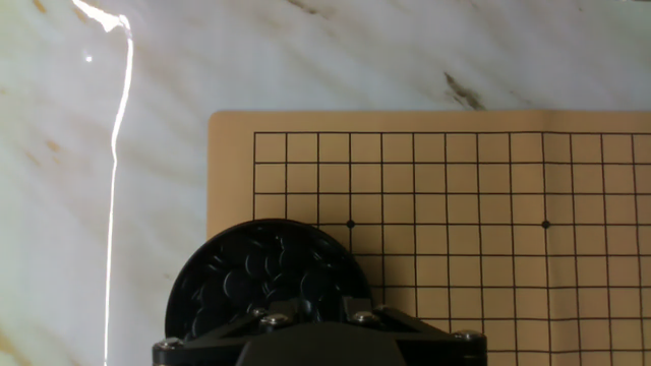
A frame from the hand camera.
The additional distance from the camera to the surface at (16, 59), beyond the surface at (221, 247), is 0.05 m.
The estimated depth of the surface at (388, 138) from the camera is 0.34 m.
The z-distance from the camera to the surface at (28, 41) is 0.34 m.
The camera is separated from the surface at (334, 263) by 0.29 m.
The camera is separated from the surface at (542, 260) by 0.34 m.
